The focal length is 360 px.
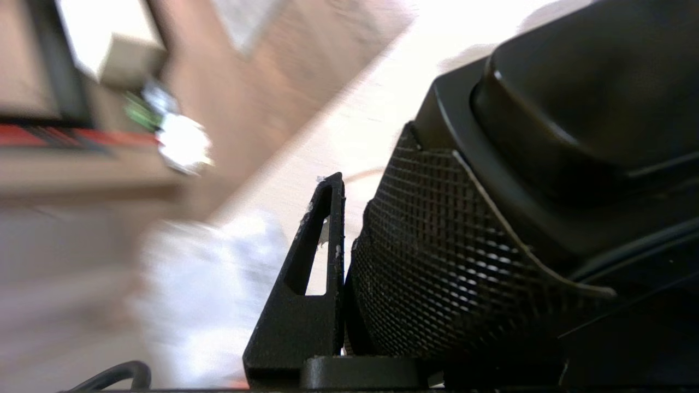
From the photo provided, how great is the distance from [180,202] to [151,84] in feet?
2.884

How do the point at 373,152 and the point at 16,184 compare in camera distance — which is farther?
the point at 16,184

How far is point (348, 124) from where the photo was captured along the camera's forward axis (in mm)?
477

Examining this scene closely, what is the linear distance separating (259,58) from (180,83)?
0.862m

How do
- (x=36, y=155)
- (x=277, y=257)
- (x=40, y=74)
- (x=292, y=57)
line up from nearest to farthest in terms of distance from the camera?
(x=277, y=257) → (x=292, y=57) → (x=36, y=155) → (x=40, y=74)

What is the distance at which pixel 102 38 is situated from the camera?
6.918 feet

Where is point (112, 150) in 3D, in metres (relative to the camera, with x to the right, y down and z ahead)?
(-1.521, -0.318, 2.224)

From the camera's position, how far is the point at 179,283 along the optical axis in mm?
687

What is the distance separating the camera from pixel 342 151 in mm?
487

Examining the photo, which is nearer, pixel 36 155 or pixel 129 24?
pixel 36 155

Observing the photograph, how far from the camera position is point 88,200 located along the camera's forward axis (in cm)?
211.8

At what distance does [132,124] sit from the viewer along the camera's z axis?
241.1 centimetres

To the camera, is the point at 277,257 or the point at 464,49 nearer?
the point at 464,49

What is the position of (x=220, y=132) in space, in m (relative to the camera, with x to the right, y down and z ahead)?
(-0.792, -0.411, 2.139)

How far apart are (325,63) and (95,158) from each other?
62.14 inches

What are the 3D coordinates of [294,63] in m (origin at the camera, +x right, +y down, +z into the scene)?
(-0.278, -0.670, 1.714)

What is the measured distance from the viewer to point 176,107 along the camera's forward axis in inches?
96.60

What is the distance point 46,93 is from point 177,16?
36.73 inches

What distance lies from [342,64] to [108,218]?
179.1 cm

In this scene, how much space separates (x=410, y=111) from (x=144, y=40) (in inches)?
98.71

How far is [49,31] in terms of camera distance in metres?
2.350

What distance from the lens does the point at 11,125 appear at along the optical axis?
1.918 m

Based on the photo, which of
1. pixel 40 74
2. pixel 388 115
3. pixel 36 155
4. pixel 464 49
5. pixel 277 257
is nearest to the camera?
pixel 464 49
